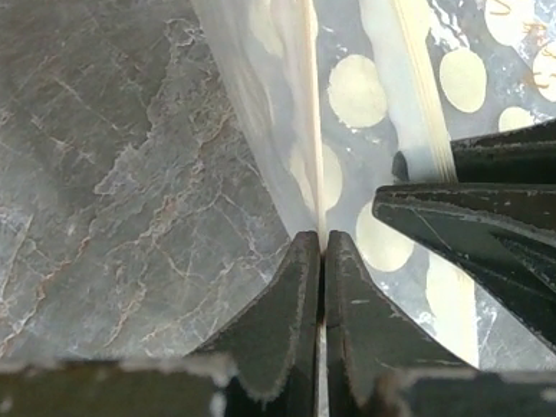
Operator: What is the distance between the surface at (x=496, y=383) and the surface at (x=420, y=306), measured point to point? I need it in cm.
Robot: 22.2 centimetres
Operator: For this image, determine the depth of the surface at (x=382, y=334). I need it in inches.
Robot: 3.4 inches
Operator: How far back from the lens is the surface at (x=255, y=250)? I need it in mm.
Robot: 231 millimetres
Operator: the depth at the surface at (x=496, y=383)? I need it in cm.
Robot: 3.3 centimetres
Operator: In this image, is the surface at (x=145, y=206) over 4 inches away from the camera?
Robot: yes
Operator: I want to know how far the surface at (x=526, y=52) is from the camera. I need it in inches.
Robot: 11.3 inches
